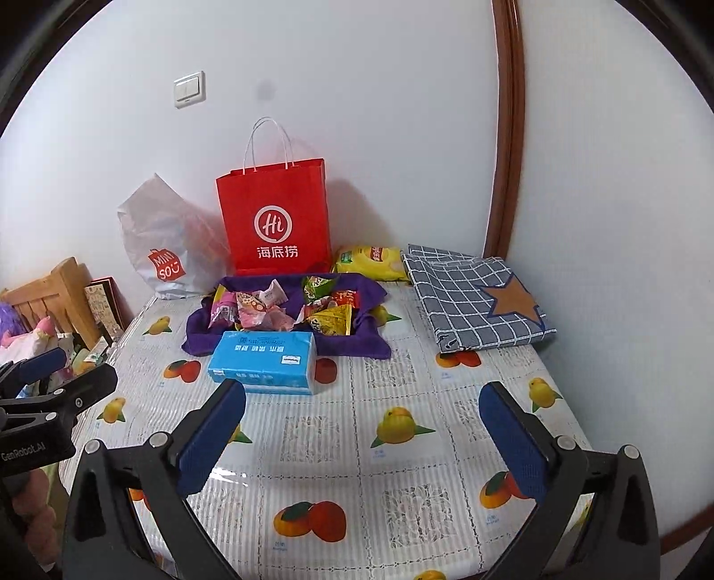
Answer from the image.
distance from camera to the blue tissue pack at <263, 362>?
approx. 36.1 cm
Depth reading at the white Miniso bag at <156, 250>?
approx. 48.4 cm
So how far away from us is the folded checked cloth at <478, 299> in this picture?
approx. 54.7 cm
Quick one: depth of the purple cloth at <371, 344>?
approx. 44.0 cm
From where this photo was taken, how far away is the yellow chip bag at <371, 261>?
approx. 63.2 cm
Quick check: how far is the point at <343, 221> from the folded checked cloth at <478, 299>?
approx. 37.7 cm
